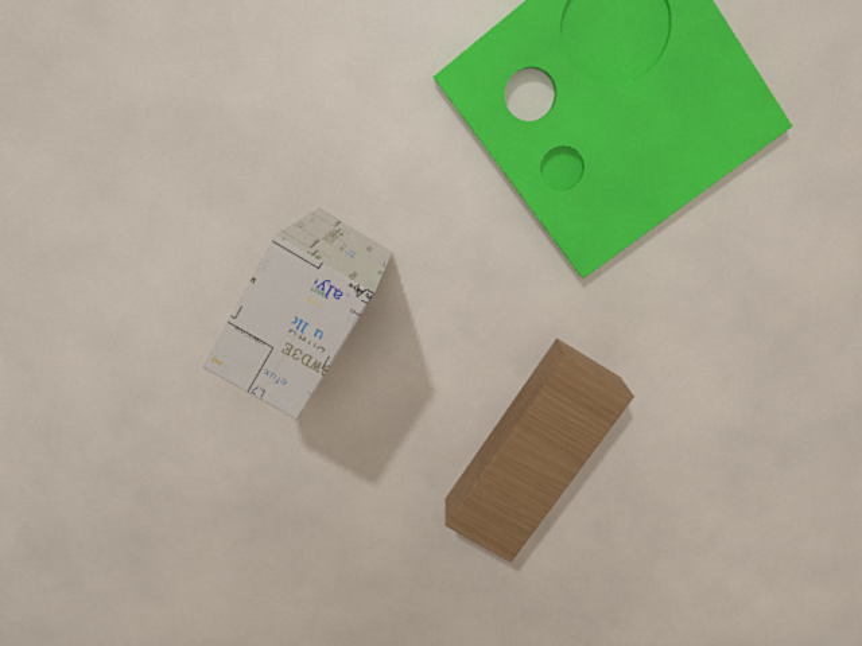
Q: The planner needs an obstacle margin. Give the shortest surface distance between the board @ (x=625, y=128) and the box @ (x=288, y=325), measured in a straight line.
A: about 68 millimeters
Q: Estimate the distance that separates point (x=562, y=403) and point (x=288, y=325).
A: about 147 millimeters
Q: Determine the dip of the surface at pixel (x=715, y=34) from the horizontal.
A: about 0°
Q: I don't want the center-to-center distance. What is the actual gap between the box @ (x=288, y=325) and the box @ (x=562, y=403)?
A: about 96 millimeters
